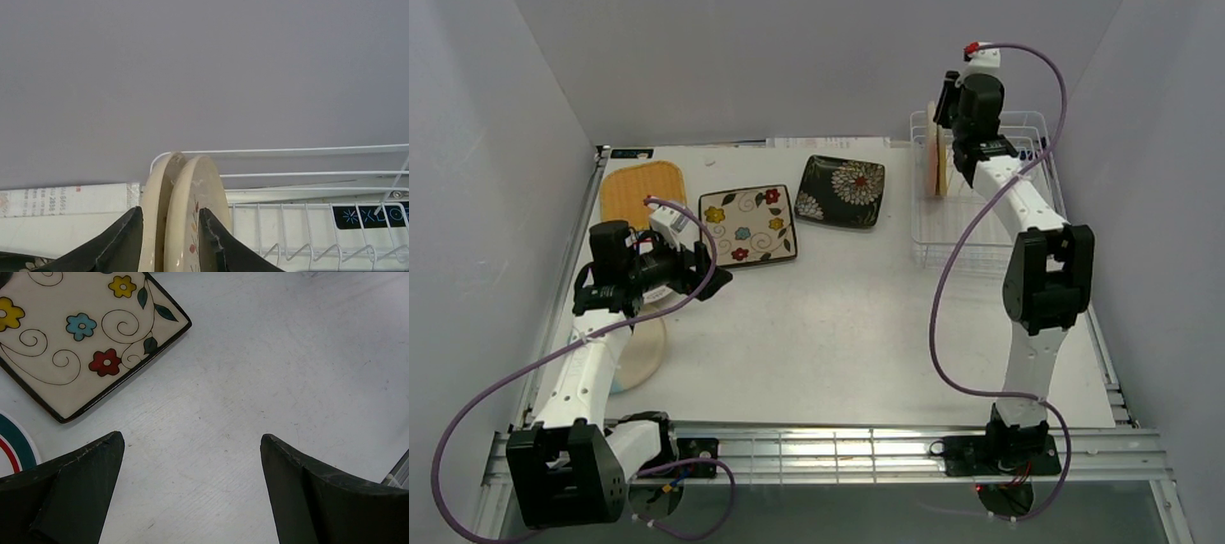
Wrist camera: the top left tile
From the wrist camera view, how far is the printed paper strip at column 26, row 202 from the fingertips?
Approx. 38.6 centimeters
